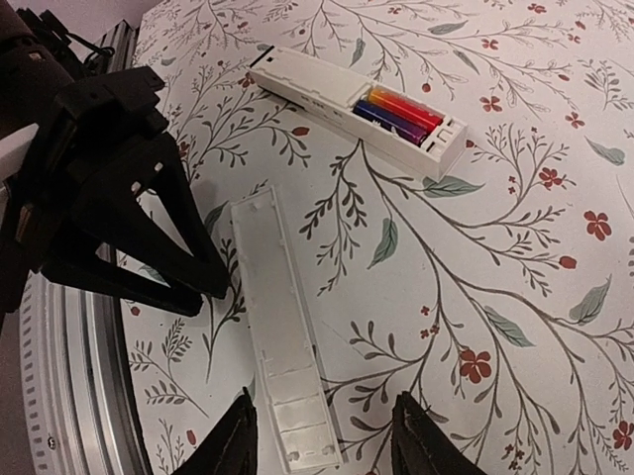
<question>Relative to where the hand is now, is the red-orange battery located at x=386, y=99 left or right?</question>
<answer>right</answer>
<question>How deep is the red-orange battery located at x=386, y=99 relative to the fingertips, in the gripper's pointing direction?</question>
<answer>about 0.120 m</answer>
